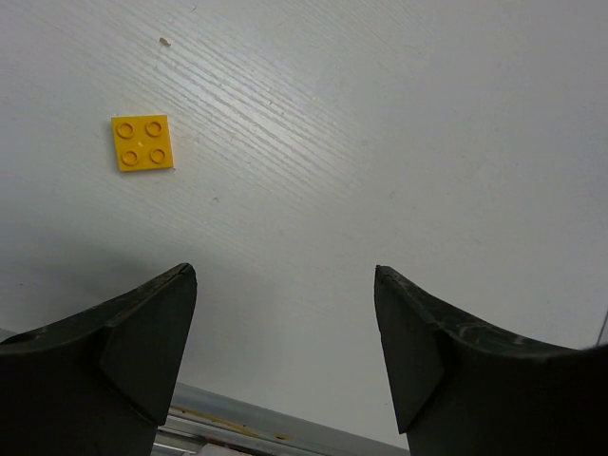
Question: How far past the fingertips, in the pointing direction, is the yellow brick? A rough figure will do. Answer in a sentence.
Answer: In the pointing direction, the distance still to close between the jaws and the yellow brick is 99 millimeters.

Question: Is the yellow brick rightward of where the gripper currently is?
Answer: No

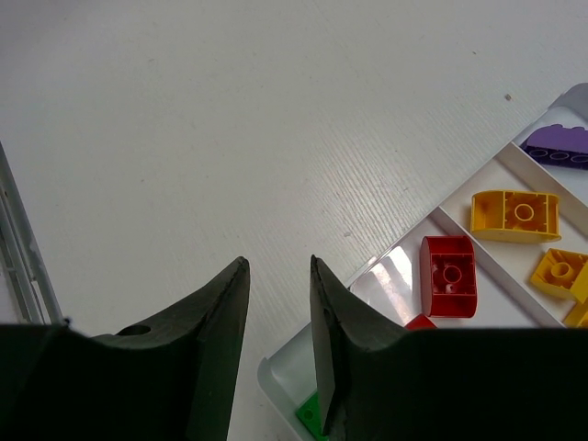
Question: How far past the fingertips, in the pointing direction, is the tray @ (387, 284)? A rough figure will do. Answer in a sentence.
Answer: In the pointing direction, the distance still to close between the jaws and the tray @ (387, 284) is 77 millimeters.

Question: Is the tray @ (387, 284) rightward of where the gripper currently is?
Answer: Yes

